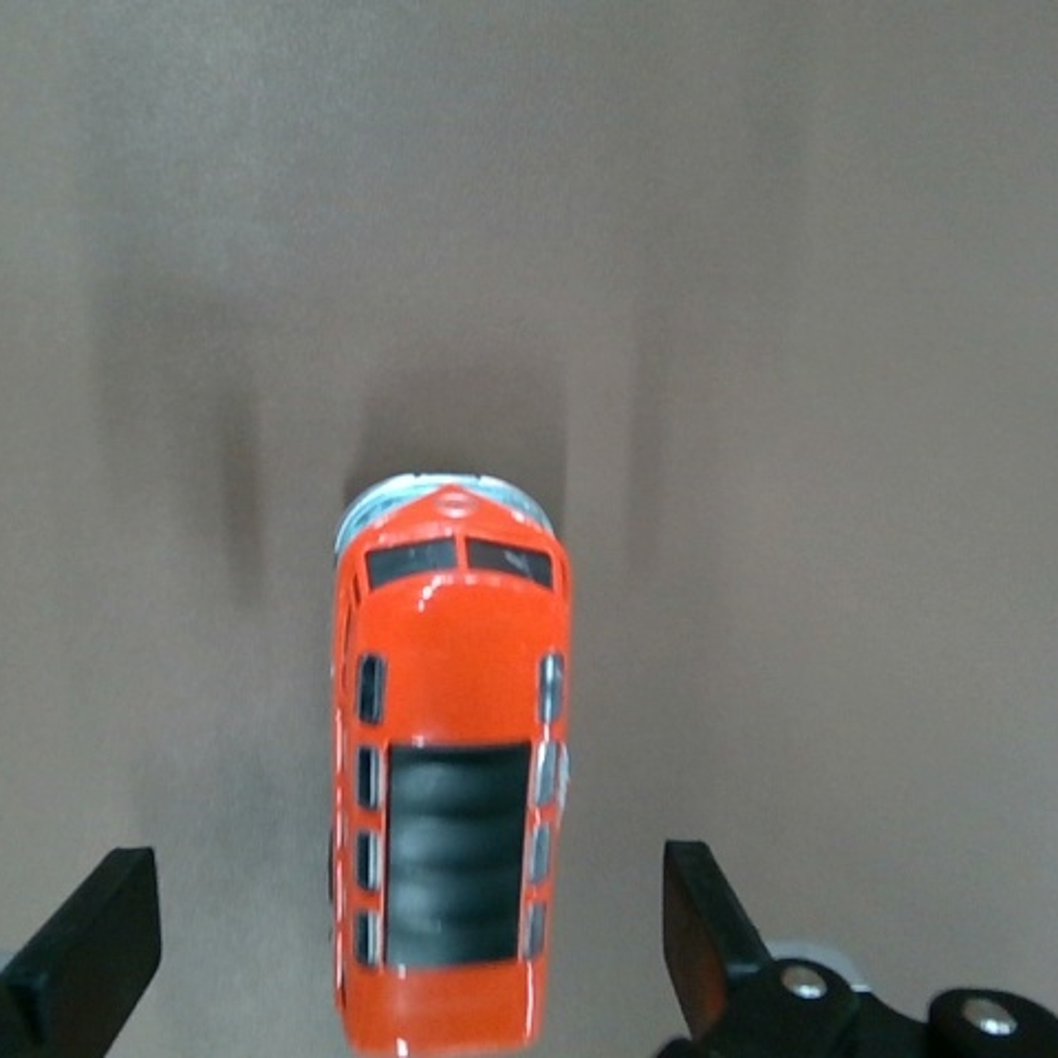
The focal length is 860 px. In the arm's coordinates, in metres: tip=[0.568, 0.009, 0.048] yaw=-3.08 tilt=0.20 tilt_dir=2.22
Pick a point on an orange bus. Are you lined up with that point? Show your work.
Orange bus: pixel (450, 560)
Going straight down, the gripper lands at: (416, 861)
Gap right in the image ~ 0.009 m
Gap up in the image ~ 0.060 m
Image right, in the arm's axes = (cos(yaw), sin(yaw)) = (cos(-3.08), sin(-3.08)) = (-0.998, -0.062)
Image up, in the arm's axes = (-sin(yaw), cos(yaw)) = (0.062, -0.998)
Move = gap right * image right + gap up * image up = 0.009 * (-0.998, -0.062) + 0.060 * (0.062, -0.998) = (-0.005, -0.060) m
Target = tip + move = (0.568, 0.009) + (-0.005, -0.060) = (0.563, -0.051) m
Distance to move = sqrt((-0.005)**2 + (-0.060)**2) = 0.060 m
Lined up (within 0.02 m)? 0.060 >= 0.02, so no
